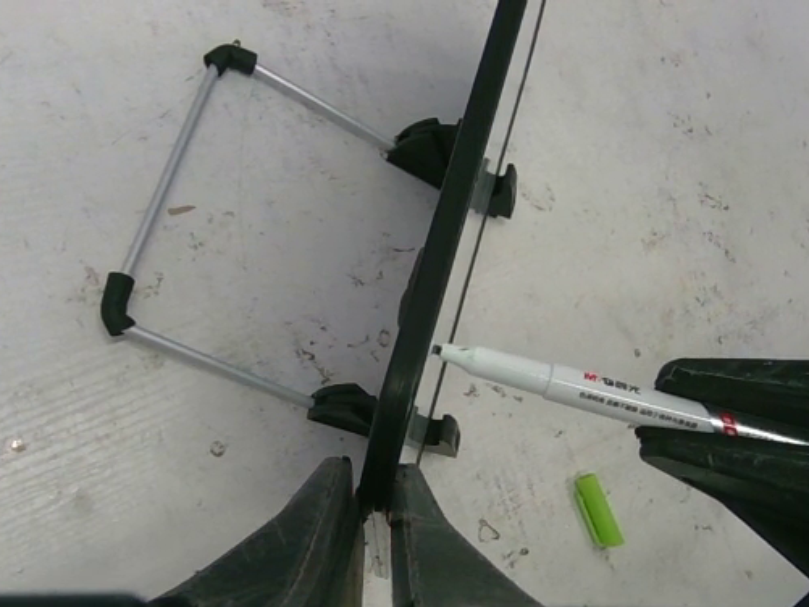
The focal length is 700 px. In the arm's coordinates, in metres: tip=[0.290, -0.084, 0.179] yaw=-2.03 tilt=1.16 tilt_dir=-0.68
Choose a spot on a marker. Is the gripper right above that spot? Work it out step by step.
Marker: at (580, 388)
Where the gripper would land: (209, 512)
Offset right in the image ≈ 0.057 m
Offset up in the image ≈ 0.026 m
Image right, in the arm's axes = (cos(yaw), sin(yaw)) = (cos(-2.03), sin(-2.03)) = (-0.443, -0.896)
Image up, in the arm's axes = (-sin(yaw), cos(yaw)) = (0.896, -0.443)
Move = offset right × image right + offset up × image up = 0.057 × (-0.443, -0.896) + 0.026 × (0.896, -0.443) = (-0.002, -0.063) m
Goal = tip + move = (0.290, -0.084) + (-0.002, -0.063) = (0.288, -0.147) m
Distance to move = √((-0.002)² + (-0.063)²) = 0.063 m
Lined up (within 0.02 m)? 0.063 ≥ 0.02, so no
